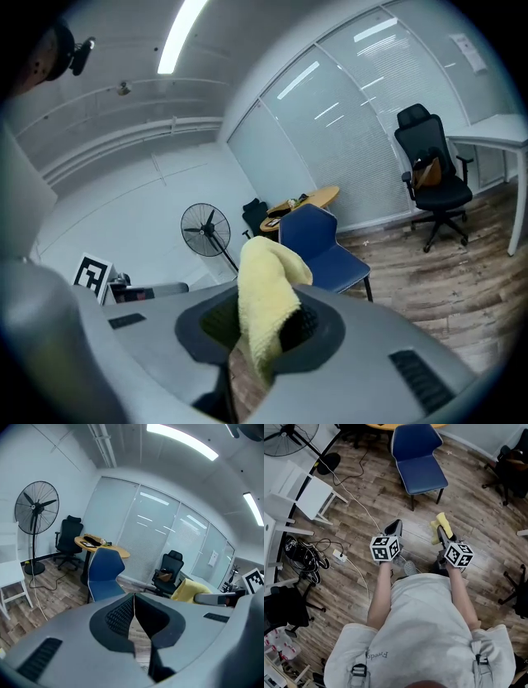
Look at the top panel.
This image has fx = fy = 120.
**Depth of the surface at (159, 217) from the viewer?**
1459 mm

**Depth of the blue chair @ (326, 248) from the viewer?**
858 mm

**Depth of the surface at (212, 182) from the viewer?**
2037 mm

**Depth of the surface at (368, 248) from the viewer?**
1073 mm

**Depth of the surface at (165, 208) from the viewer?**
1535 mm

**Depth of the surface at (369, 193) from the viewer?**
1200 mm

